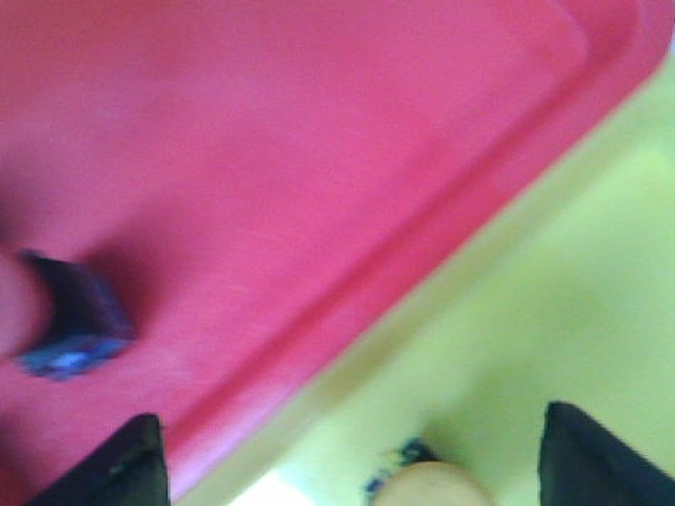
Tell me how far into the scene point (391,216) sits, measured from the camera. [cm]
27.5 cm, roughly.
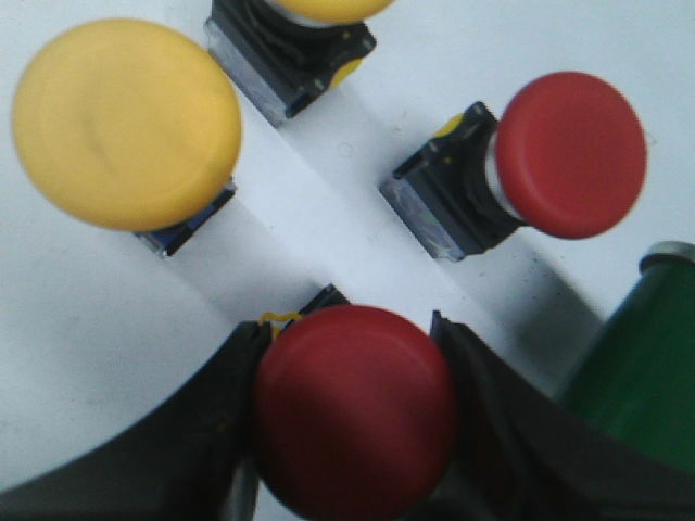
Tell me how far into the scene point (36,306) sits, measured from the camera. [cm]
15.4 cm, roughly.
